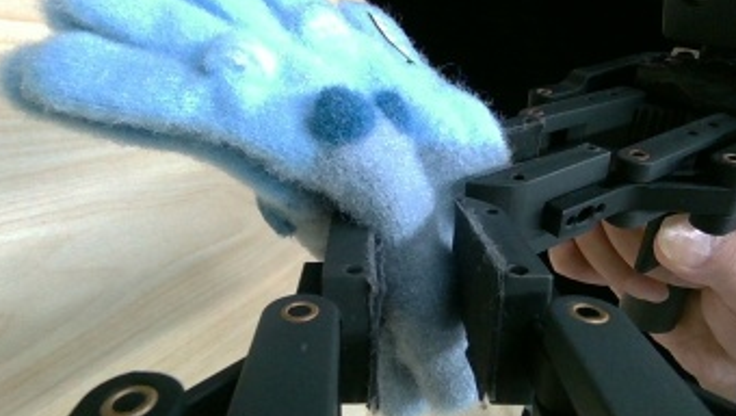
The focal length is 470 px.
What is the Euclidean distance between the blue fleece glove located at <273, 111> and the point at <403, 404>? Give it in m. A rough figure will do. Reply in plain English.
In the real scene, the blue fleece glove located at <273, 111> and the point at <403, 404> are separated by 0.06 meters, point to point.
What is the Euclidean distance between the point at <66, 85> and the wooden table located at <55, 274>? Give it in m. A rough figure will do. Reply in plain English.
In the real scene, the point at <66, 85> and the wooden table located at <55, 274> are separated by 0.14 meters, point to point.
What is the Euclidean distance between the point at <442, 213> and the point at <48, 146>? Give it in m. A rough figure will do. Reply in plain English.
In the real scene, the point at <442, 213> and the point at <48, 146> are separated by 0.19 meters, point to point.
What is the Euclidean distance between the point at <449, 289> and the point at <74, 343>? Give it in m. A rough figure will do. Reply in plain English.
In the real scene, the point at <449, 289> and the point at <74, 343> are separated by 0.16 meters, point to point.
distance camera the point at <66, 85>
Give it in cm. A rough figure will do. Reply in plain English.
The point at <66, 85> is at a depth of 8 centimeters.
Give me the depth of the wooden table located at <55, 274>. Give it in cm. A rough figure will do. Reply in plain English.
The camera is separated from the wooden table located at <55, 274> by 19 centimeters.
